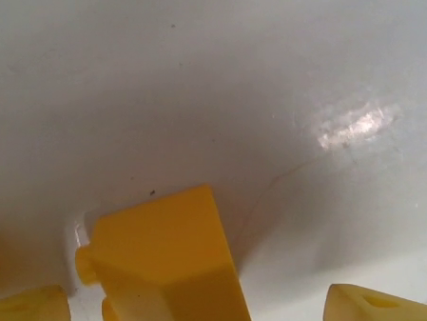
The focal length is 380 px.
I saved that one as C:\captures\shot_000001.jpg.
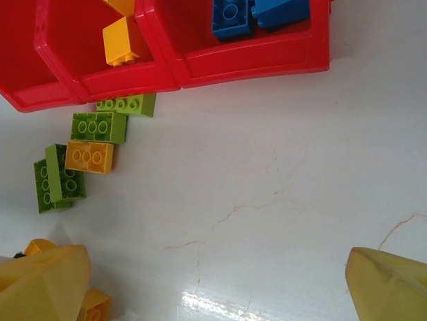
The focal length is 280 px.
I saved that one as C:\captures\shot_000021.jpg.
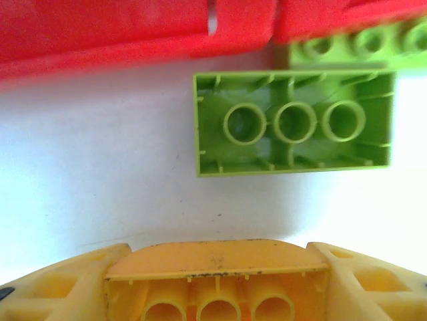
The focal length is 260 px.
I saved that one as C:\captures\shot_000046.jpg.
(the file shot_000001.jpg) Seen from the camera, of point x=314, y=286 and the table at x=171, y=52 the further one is point x=314, y=286.
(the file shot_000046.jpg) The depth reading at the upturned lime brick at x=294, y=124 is ninety-four millimetres.
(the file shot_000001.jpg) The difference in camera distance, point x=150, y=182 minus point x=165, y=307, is twenty-five millimetres.
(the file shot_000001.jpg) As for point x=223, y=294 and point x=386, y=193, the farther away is point x=386, y=193.
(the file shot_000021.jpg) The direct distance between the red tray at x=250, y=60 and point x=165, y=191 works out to one hundred forty-six millimetres.
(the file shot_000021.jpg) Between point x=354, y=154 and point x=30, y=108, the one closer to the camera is point x=354, y=154.
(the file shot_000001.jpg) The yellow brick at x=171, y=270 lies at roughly sixty-five millimetres from the camera.
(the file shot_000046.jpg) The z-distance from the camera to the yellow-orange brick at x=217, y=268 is sixty-four millimetres.
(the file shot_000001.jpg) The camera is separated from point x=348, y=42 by eighty-five millimetres.
